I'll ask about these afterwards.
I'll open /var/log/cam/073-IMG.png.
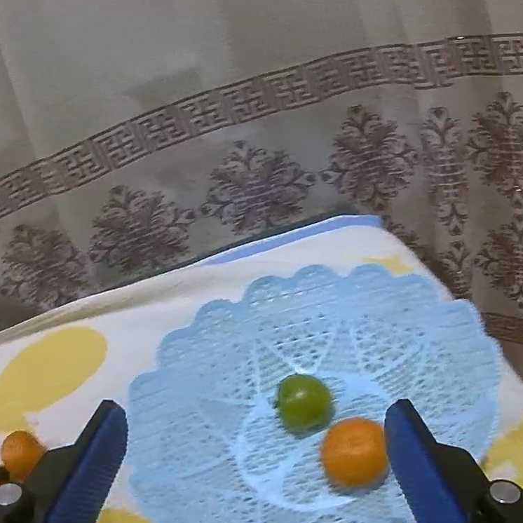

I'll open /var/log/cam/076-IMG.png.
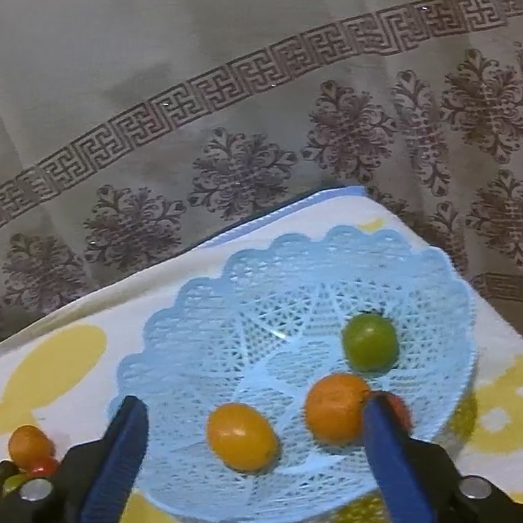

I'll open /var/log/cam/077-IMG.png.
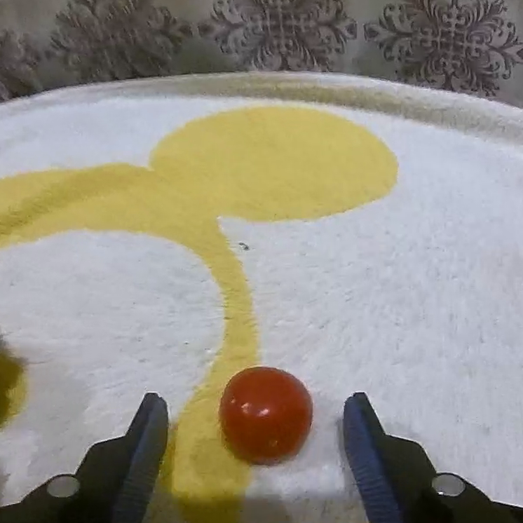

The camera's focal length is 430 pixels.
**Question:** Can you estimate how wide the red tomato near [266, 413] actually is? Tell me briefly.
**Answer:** Maybe 1.1 in.

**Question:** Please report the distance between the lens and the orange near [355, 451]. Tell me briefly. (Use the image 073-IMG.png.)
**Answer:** Maybe 8.0 in.

